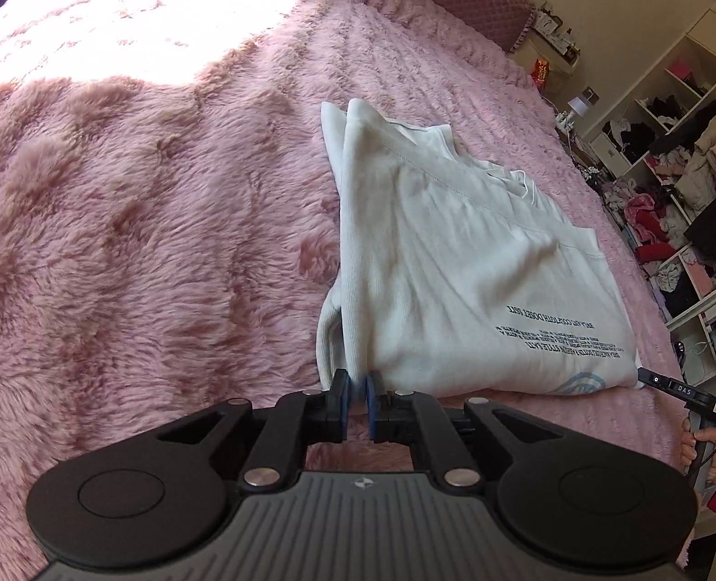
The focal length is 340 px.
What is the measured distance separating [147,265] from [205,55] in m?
0.280

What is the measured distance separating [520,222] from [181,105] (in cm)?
38.2

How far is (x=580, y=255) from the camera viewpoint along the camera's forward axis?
41.8cm

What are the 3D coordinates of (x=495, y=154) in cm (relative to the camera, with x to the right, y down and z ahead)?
(22.2, -22.2, 49.3)

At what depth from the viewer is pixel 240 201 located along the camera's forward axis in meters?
0.199

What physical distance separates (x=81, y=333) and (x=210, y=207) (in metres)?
0.104

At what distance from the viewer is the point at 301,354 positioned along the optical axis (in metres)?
0.170

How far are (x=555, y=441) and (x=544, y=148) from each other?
1.017 metres

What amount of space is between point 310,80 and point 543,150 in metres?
0.752

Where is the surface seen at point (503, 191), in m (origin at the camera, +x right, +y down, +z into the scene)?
(0.187, -0.128, 0.398)

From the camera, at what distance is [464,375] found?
192 millimetres

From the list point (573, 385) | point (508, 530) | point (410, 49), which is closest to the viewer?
point (508, 530)

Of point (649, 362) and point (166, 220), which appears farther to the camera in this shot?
point (649, 362)

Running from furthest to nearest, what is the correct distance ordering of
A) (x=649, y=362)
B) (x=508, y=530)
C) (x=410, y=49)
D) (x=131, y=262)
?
(x=410, y=49) → (x=649, y=362) → (x=131, y=262) → (x=508, y=530)

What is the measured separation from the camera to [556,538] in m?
0.037

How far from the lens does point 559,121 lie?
131.0 centimetres

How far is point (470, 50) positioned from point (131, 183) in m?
1.570

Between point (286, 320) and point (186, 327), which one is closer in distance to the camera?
point (186, 327)

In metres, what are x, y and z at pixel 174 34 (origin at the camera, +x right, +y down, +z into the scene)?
(-0.225, -0.314, 0.281)

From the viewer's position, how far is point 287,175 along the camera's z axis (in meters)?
0.233

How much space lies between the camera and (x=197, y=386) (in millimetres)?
136

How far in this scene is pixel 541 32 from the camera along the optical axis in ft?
4.566
